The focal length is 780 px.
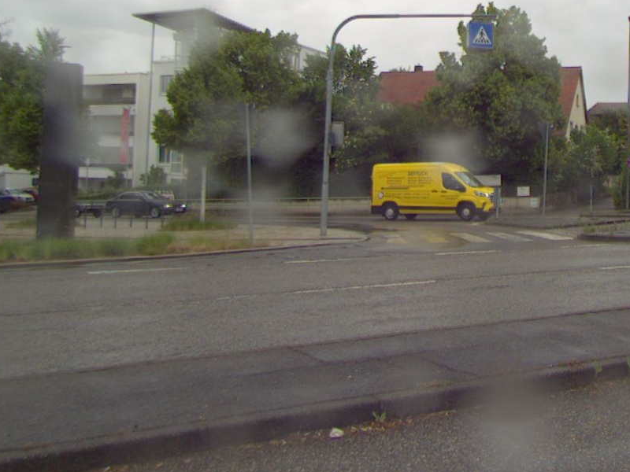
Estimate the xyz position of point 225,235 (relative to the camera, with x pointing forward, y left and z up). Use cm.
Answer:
(1610, 174, 3)

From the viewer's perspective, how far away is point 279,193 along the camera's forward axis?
166 feet

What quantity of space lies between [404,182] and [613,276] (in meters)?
24.1

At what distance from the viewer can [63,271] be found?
1124cm

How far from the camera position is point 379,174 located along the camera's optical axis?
114 feet

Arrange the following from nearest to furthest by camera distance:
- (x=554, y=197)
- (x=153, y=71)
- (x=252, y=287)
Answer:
(x=252, y=287) → (x=554, y=197) → (x=153, y=71)

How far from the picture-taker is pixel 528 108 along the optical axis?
42186 millimetres

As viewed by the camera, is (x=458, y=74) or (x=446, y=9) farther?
(x=458, y=74)

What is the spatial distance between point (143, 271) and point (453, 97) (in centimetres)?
3260

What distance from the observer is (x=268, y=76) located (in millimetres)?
50173

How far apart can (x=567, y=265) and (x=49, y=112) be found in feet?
56.1

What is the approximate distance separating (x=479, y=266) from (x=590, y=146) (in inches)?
1627

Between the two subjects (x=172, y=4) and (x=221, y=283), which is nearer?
(x=221, y=283)

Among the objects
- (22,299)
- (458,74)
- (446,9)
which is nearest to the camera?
(22,299)

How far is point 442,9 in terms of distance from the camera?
893 inches

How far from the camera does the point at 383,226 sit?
34917mm

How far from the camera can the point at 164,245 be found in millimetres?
14787

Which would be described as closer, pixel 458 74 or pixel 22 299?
pixel 22 299

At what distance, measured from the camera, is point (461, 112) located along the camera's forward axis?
41.2 m

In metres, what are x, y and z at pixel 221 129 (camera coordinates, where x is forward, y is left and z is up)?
(27.92, 3.23, 3.65)

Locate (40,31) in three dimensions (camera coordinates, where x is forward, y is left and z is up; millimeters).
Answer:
(33259, 11166, 8169)

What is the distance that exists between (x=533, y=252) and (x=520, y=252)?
2.47ft

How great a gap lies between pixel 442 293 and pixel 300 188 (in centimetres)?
4114
